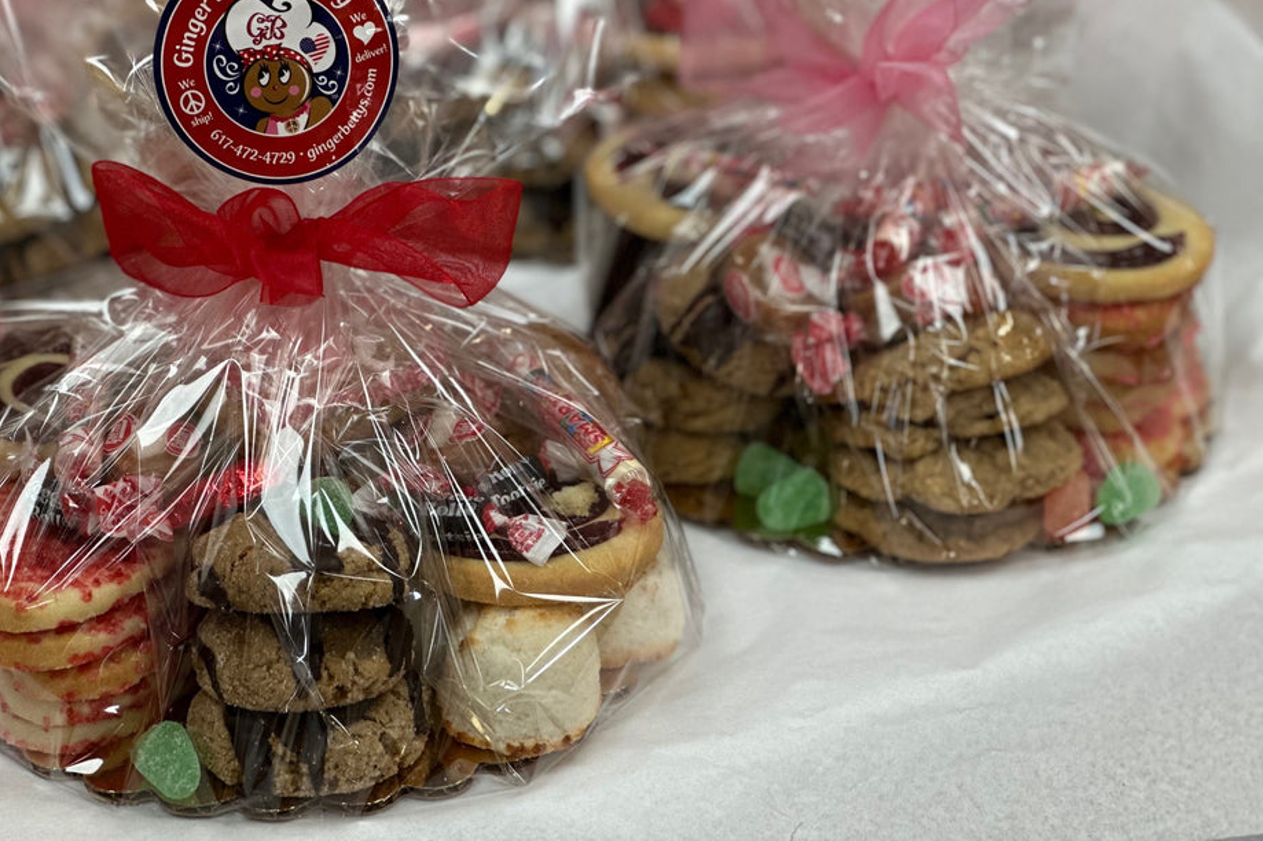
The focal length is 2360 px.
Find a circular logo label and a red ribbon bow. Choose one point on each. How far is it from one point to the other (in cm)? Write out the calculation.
Circular logo label: at (275, 61), depth ≈ 68.2 cm
Red ribbon bow: at (296, 245), depth ≈ 70.4 cm
Difference in the image plane ≈ 5.3 cm
Depth difference = 70.4 - 68.2 = 2.2 cm
Straight-line distance = sqrt(difference in the image plane^2 + depth difference^2) = sqrt(5.3^2 + 2.2^2) = 5.7 cm
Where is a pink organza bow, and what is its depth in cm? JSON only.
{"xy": [887, 54], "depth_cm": 81.0}
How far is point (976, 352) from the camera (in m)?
0.773
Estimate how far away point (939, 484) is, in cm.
77.4
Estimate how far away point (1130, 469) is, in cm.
81.0
